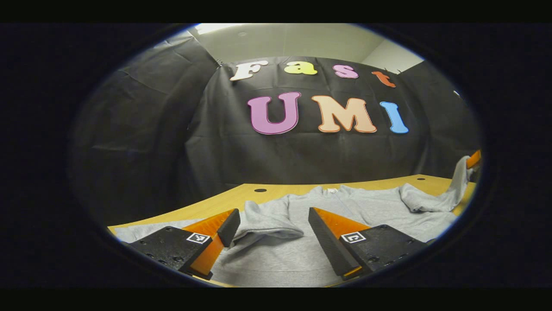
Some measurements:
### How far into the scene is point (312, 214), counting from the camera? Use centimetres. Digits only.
13.7

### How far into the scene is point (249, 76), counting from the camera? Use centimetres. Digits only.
82.6

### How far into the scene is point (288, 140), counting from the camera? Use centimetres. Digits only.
78.8

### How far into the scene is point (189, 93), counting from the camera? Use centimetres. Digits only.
66.3

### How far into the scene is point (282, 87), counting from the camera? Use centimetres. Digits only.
80.5

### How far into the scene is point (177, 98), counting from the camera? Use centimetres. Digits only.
57.3

